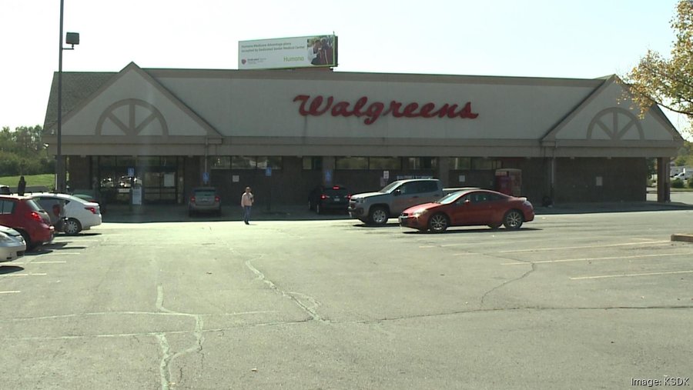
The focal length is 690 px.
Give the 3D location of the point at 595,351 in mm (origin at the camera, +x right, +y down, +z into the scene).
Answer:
(2576, 1625, 7102)

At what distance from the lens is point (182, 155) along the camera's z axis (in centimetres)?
4072

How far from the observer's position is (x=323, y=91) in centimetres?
4266

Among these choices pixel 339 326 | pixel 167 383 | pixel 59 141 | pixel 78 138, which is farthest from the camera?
pixel 78 138

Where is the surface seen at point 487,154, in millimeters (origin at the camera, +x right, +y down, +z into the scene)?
(8921, -2591, 43594)

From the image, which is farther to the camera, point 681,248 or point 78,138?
point 78,138

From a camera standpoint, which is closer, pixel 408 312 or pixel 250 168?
pixel 408 312

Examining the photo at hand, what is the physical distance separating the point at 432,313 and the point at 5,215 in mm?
12505

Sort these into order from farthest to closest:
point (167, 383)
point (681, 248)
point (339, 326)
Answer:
point (681, 248)
point (339, 326)
point (167, 383)

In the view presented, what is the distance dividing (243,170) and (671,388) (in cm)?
3738

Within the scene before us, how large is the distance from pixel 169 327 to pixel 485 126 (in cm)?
3797

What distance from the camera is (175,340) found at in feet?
25.0

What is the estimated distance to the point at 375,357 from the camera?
272 inches

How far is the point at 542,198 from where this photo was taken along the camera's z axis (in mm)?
44188

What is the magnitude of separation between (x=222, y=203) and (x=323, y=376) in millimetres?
36423

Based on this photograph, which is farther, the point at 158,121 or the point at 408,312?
the point at 158,121

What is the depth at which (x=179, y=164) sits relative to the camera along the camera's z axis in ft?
137

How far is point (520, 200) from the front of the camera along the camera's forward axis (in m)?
23.6

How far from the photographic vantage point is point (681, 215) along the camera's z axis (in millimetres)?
32438

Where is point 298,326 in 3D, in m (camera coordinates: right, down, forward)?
(-0.59, 1.61, 8.40)

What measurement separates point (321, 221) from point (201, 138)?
435 inches

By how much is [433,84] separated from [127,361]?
3910 cm

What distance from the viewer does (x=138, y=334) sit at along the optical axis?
26.1ft
